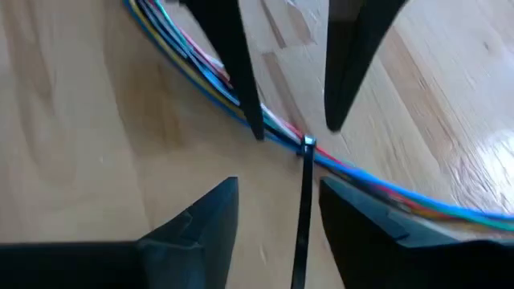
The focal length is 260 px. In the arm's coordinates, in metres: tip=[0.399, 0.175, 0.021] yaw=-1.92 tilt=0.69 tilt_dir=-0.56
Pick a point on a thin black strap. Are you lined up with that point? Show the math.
Thin black strap: at (309, 140)
Where the gripper would land if lowered vertically: (266, 198)
Offset right in the image ≈ 0.025 m
Offset up in the image ≈ 0.033 m
Image right, in the arm's axes = (cos(yaw), sin(yaw)) = (cos(-1.92), sin(-1.92)) = (-0.342, -0.940)
Image up, in the arm's axes = (-sin(yaw), cos(yaw)) = (0.940, -0.342)
Move = offset right × image right + offset up × image up = 0.025 × (-0.342, -0.940) + 0.033 × (0.940, -0.342) = (0.022, -0.035) m
Target = tip + move = (0.399, 0.175) + (0.022, -0.035) = (0.421, 0.140) m
Distance to move = √(0.022² + (-0.035)²) = 0.041 m
Lined up (within 0.02 m)? 0.041 ≥ 0.02, so no
